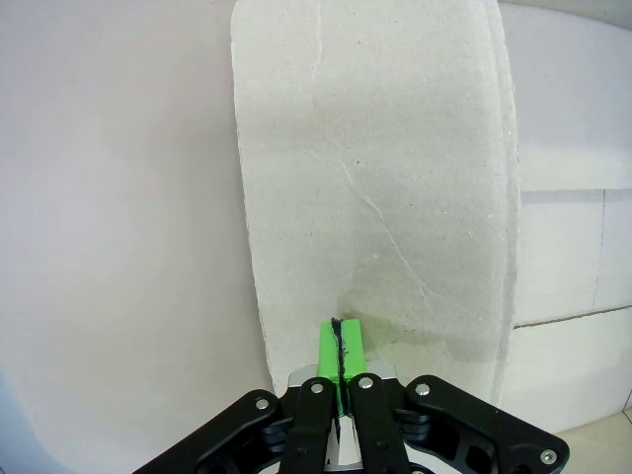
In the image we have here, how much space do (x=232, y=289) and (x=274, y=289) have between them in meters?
0.061

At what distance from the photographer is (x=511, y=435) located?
0.248ft

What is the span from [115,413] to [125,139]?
0.806 feet

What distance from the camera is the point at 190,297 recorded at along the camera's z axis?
0.766 feet

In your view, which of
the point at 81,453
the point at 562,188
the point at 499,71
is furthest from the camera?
the point at 81,453

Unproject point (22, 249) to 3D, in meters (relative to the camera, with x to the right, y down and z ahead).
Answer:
(-0.259, 0.008, 0.243)

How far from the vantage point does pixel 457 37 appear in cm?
12.7

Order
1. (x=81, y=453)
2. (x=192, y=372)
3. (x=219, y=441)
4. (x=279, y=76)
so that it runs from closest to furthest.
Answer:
(x=219, y=441)
(x=279, y=76)
(x=192, y=372)
(x=81, y=453)

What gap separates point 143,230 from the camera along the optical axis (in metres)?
0.226

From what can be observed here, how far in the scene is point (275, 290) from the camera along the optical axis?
17.8cm

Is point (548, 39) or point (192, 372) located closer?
point (548, 39)

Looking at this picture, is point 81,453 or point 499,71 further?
point 81,453

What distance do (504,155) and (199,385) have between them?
253 mm

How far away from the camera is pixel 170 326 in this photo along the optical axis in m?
0.241

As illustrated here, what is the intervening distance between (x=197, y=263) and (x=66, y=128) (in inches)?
5.82

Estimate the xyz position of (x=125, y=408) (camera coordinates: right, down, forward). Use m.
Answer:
(-0.169, 0.153, 0.268)

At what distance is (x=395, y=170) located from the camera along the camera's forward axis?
149mm

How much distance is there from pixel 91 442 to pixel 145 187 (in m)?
0.298

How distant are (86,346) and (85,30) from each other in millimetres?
258

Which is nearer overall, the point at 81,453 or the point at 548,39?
the point at 548,39

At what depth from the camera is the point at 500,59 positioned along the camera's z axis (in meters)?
0.124

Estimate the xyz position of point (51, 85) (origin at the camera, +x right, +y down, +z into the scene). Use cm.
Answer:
(-20.4, -12.1, 20.7)

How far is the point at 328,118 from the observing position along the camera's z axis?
5.95 inches
